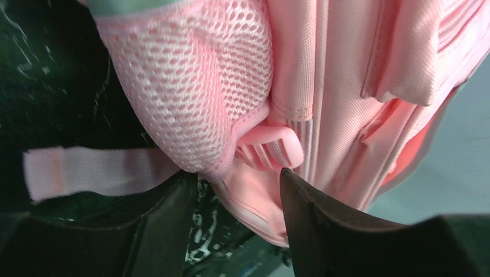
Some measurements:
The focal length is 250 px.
L/R of the flat webbing strap seen at x=87, y=173 w.r.t. gripper ... Left.
